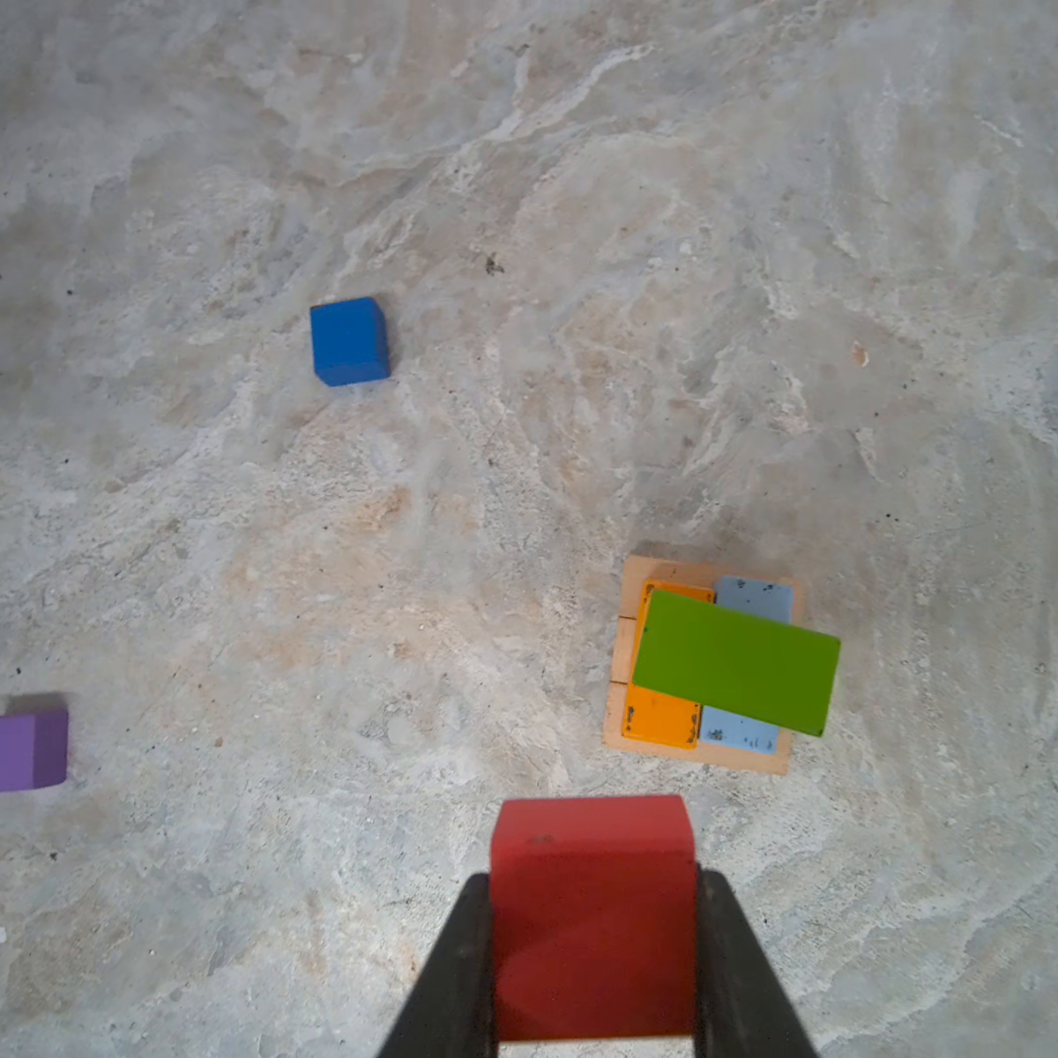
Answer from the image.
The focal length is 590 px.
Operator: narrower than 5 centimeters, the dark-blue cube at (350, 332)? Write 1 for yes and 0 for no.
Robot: 1
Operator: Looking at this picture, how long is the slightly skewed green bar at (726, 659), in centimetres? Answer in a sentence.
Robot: The maximum extent of the slightly skewed green bar at (726, 659) is roughly 6.0 centimeters.
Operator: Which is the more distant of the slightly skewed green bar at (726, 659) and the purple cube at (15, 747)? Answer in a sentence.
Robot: Of the slightly skewed green bar at (726, 659) and the purple cube at (15, 747), the more remote from the camera is the purple cube.
